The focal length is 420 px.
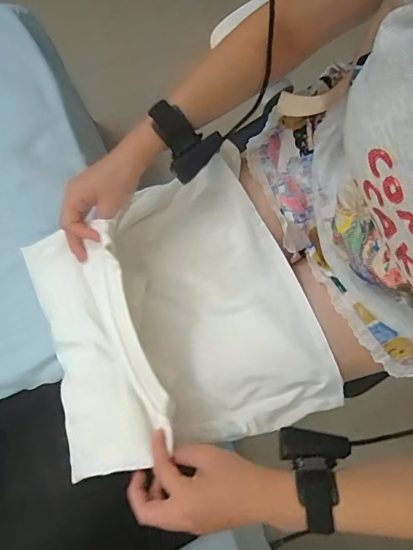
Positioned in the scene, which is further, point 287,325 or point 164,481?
point 287,325

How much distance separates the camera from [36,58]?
0.598 metres

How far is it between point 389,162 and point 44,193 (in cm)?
46.4

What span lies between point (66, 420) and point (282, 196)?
370 mm

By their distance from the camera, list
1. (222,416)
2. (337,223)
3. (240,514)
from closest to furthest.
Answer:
(240,514) → (337,223) → (222,416)

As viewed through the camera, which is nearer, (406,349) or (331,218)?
(331,218)

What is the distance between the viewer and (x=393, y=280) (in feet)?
1.246

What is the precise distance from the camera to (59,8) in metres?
1.232

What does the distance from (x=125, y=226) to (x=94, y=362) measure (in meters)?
0.187

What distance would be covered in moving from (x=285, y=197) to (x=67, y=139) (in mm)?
320

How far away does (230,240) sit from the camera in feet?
1.816

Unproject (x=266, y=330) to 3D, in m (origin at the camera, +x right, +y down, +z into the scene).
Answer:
(0.080, 0.071, 0.560)

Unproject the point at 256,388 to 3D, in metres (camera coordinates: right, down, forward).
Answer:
(0.064, 0.144, 0.553)

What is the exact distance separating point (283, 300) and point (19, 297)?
0.344m

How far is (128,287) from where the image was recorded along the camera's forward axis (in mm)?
560

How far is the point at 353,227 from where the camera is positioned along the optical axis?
0.429 meters

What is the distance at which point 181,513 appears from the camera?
16.05 inches

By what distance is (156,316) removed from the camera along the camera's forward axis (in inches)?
22.11

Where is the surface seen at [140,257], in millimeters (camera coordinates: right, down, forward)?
(-89, -26, 565)

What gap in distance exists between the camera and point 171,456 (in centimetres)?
45.0

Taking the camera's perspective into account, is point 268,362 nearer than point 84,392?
No

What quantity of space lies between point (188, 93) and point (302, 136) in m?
0.170

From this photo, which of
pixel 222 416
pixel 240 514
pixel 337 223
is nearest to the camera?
pixel 240 514
